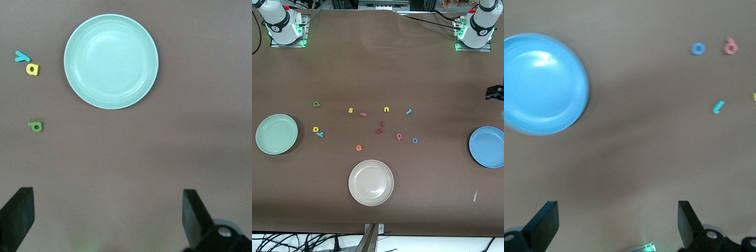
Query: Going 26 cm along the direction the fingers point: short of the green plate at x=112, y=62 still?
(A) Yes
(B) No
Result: A
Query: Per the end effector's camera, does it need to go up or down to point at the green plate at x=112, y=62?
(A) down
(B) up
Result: B
